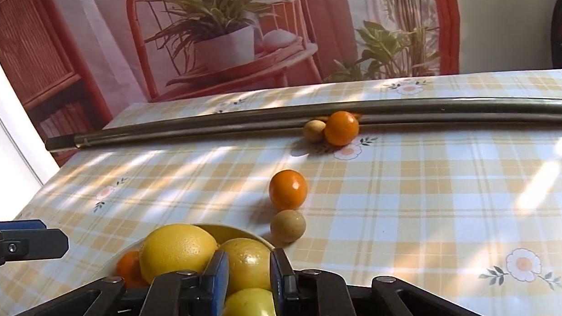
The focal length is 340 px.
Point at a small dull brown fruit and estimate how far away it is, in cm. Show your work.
Pixel: (289, 223)
Edge pixels: (270, 227), (305, 227)
Span in the image = 305 − 270 = 35 px
Physical span ≈ 2.8 cm
Distance = focal length × physical span / span in the image = 340 × 2.8 / 35 = 27.2 cm
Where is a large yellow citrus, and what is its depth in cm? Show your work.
Pixel: (173, 248)
Edge pixels: (139, 258), (216, 241)
Span in the image = √((216 − 139)² + (258 − 241)²) = 79 px
Physical span ≈ 5.9 cm
Distance = focal length × physical span / span in the image = 340 × 5.9 / 79 = 25.4 cm
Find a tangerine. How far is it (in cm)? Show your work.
Pixel: (286, 190)
Edge pixels: (268, 190), (307, 190)
Span in the image = 307 − 268 = 39 px
Physical span ≈ 3.3 cm
Distance = focal length × physical span / span in the image = 340 × 3.3 / 39 = 28.8 cm
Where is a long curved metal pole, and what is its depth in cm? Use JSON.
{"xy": [440, 110], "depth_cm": 31.7}
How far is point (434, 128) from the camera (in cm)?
32.8
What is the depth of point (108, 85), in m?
0.71
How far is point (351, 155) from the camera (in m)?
0.34
